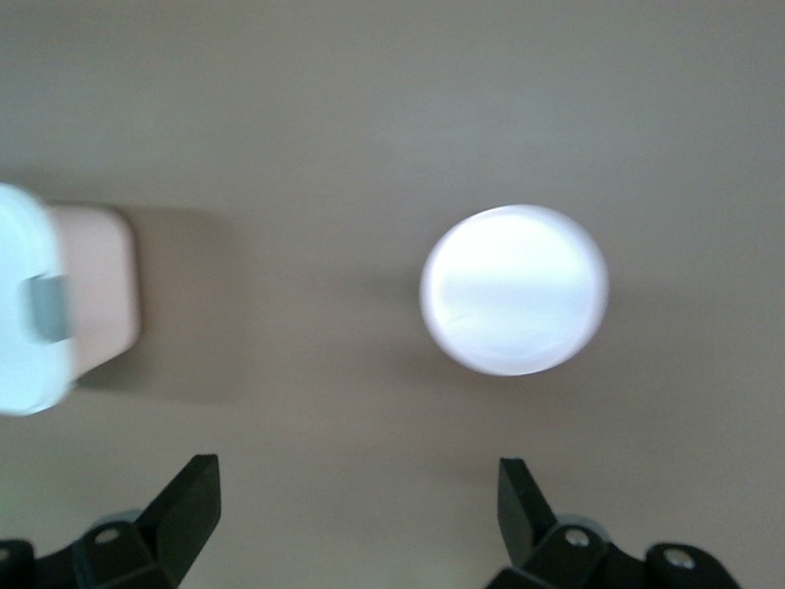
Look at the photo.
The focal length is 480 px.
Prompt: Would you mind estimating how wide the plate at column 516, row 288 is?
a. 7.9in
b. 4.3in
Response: a

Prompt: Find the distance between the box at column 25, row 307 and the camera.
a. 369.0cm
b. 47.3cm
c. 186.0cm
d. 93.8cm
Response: b

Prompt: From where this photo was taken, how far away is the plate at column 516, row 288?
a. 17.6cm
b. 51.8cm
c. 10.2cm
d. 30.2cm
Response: b

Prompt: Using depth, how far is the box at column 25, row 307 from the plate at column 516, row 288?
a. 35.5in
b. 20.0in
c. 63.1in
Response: b

